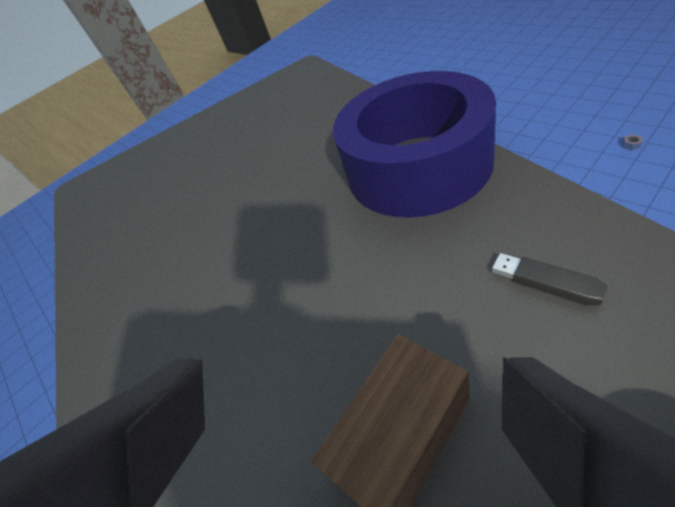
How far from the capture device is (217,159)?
0.395 m

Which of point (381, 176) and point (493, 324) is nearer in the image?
point (493, 324)

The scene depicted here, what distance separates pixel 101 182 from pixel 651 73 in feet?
1.724

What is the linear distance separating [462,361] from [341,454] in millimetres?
79

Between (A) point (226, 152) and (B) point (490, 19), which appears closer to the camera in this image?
(A) point (226, 152)

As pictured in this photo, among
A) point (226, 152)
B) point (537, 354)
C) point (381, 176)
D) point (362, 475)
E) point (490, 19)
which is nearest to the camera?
point (362, 475)

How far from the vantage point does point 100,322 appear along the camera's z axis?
11.32 inches

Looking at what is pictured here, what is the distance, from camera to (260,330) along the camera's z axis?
0.245m

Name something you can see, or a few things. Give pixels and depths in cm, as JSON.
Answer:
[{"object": "USB stick", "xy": [552, 279], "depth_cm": 20.5}, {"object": "block", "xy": [395, 429], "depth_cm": 15.7}, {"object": "nut", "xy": [632, 142], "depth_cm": 26.3}]

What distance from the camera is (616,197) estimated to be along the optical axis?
0.239 meters

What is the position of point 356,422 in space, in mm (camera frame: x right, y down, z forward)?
(8, 70, 163)

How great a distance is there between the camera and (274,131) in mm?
401

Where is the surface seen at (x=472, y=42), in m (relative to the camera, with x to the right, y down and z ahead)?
(0.145, -0.227, 0.416)

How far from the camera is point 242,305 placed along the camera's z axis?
0.857ft

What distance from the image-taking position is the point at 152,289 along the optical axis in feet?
0.968

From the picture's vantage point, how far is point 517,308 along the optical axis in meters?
0.209

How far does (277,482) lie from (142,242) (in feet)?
0.778

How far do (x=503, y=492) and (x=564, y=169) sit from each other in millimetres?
205
